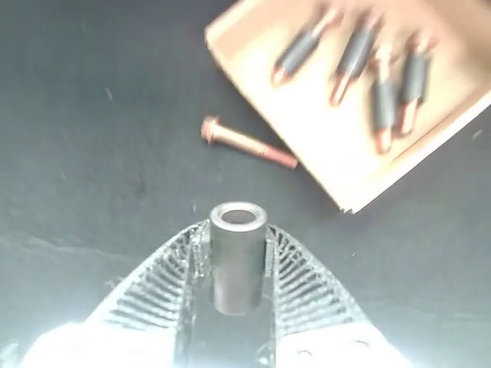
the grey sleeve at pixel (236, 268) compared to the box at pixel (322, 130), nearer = The grey sleeve
